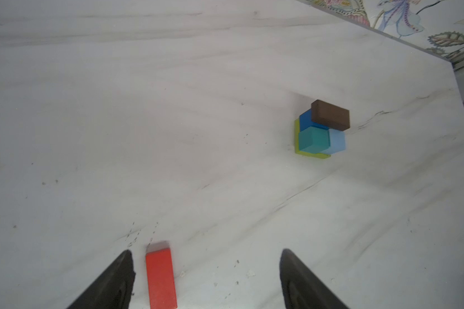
> Trimming one side off the image so that the blue cube at (305, 121) stays in, which side goes, the left or right?
Left.
> From the camera's view, is it untrue that the blue cube at (305, 121) is not to the right of the red oblong block at (161, 281)?
Yes.
> Suppose the image is rotated so its right edge becomes the top edge. Would the light-blue cube at (337, 141) be below or above the red oblong block at (161, 281)?
Above.
> With y measured upward from the image's bottom edge, which of the red oblong block at (161, 281) or the light-blue cube at (337, 141) comes first when sorting by y ascending?
The red oblong block.
> A gripper heading camera-left to come level with the light-blue cube at (337, 141) halts here. Which error is this, overshot or stopped short?
Overshot.
